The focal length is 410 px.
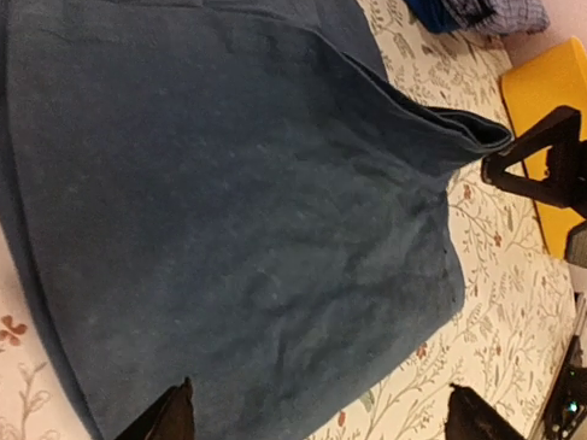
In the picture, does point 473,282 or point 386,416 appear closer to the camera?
point 386,416

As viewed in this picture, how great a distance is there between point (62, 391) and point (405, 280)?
208 millimetres

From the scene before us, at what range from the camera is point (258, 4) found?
0.22 metres

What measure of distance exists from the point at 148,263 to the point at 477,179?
33.8 centimetres

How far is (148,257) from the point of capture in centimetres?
16.2

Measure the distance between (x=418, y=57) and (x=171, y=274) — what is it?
1.000 ft

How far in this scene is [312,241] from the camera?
221mm

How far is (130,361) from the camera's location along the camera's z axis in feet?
0.48

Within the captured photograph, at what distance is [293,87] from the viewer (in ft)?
0.70

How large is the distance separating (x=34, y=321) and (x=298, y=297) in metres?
0.13

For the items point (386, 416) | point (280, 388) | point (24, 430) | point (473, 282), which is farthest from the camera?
point (473, 282)

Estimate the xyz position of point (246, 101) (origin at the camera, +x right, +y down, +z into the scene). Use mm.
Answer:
(-24, -59, 200)

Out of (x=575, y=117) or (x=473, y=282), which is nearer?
(x=575, y=117)

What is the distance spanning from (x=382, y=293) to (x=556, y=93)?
1.248ft

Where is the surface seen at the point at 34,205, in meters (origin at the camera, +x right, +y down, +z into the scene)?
(-0.096, -0.004, 0.132)

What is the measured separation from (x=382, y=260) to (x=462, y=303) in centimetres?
9.6

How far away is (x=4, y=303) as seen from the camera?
132mm

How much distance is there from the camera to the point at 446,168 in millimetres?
254

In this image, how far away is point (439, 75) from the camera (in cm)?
37.1

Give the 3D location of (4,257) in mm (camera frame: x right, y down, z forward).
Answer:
(-114, 16, 134)

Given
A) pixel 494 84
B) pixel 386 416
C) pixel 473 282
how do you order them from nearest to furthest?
1. pixel 386 416
2. pixel 473 282
3. pixel 494 84

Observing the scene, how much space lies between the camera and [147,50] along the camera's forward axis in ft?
0.56

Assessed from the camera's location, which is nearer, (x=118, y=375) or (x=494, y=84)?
(x=118, y=375)
